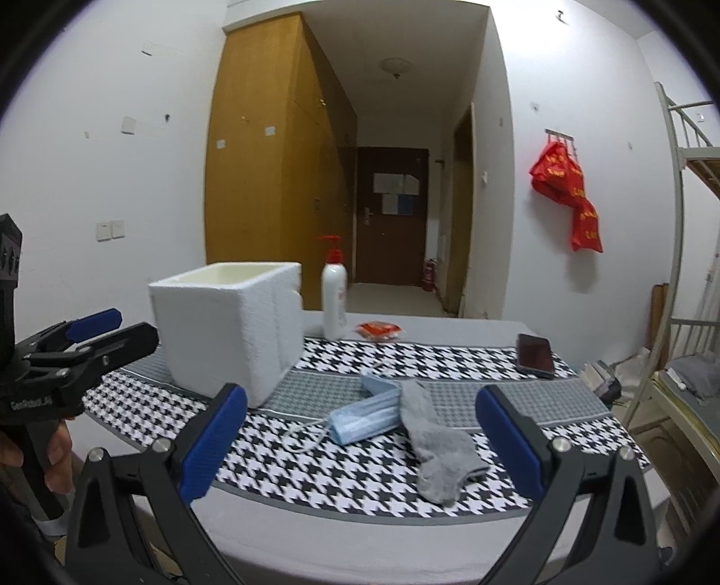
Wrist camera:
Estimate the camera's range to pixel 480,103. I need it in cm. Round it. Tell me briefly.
Depth: 149 centimeters.
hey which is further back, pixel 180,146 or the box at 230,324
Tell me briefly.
Farther: pixel 180,146
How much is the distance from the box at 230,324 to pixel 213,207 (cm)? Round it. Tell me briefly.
Just about 162 centimeters.
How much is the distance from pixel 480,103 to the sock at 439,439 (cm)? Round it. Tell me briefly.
Looks like 221 centimeters.
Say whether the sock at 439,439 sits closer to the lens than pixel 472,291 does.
Yes.
